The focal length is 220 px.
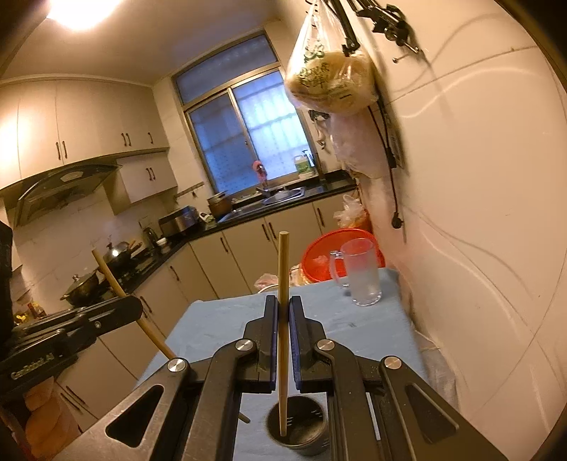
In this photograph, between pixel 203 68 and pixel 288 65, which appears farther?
pixel 203 68

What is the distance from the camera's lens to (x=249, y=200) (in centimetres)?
209.0

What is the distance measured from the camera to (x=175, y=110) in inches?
71.43

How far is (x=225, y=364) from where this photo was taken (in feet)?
0.222

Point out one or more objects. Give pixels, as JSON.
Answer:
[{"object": "dark utensil cup", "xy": [297, 431]}, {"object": "glass mug", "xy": [361, 273]}]

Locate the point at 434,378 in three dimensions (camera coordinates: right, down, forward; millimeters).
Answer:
(382, 327, 351)

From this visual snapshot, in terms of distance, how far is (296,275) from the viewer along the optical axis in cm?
101.4

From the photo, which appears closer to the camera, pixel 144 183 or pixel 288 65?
pixel 288 65

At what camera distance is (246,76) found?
66.47 inches

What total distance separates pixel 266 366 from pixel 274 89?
7.677ft

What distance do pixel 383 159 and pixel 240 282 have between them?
1.593 metres

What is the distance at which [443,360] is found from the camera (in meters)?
0.371

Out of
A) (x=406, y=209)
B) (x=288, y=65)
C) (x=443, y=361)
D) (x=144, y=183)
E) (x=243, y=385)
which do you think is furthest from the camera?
(x=144, y=183)

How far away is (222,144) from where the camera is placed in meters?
2.067

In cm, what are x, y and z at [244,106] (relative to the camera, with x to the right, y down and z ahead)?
(-35.1, -141.3, 188.6)

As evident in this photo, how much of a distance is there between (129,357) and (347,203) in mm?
1576

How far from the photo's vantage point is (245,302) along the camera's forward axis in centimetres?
69.1

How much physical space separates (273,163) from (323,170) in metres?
0.537
